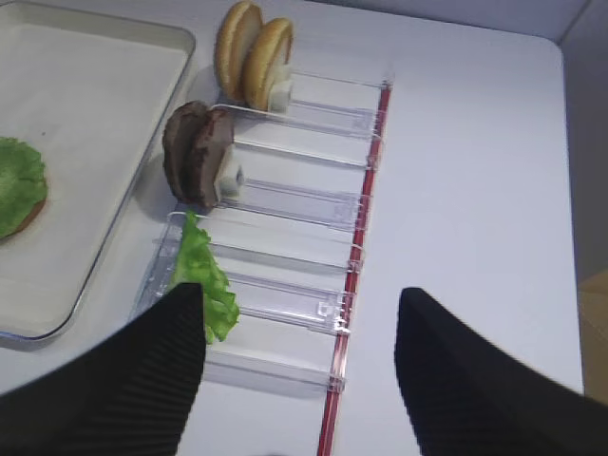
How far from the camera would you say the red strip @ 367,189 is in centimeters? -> 47.1
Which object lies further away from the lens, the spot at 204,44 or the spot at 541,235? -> spot at 204,44
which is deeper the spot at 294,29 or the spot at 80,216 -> spot at 294,29
